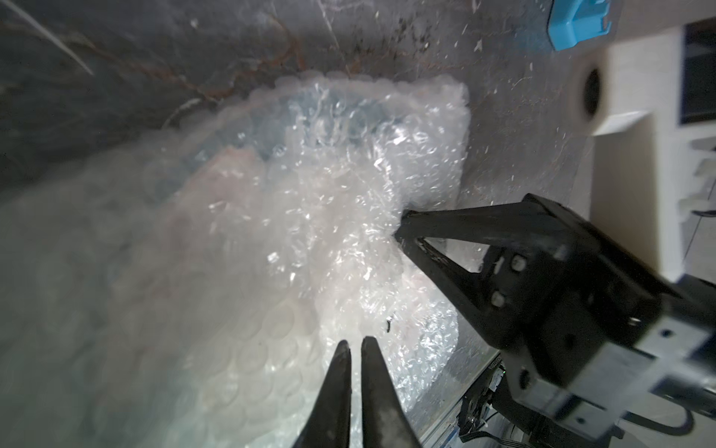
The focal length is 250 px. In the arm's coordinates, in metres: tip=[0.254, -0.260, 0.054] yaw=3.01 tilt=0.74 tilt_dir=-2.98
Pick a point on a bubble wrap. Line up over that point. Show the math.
Bubble wrap: pixel (202, 254)
Where the gripper would land: (310, 315)
Offset right in the image ≈ -0.038 m
Offset up in the image ≈ 0.038 m
Image right, in the arm's axes = (cos(yaw), sin(yaw)) = (cos(3.01), sin(3.01)) = (-0.991, 0.131)
Image up, in the arm's axes = (-sin(yaw), cos(yaw)) = (-0.131, -0.991)
Move = offset right · image right + offset up · image up = -0.038 · (-0.991, 0.131) + 0.038 · (-0.131, -0.991) = (0.033, -0.043) m
Goal = tip + move = (0.254, -0.260) + (0.033, -0.043) = (0.287, -0.303) m
Length of the move = √(0.033² + (-0.043)²) = 0.054 m
Lined up already (within 0.02 m)? 0.054 ≥ 0.02, so no
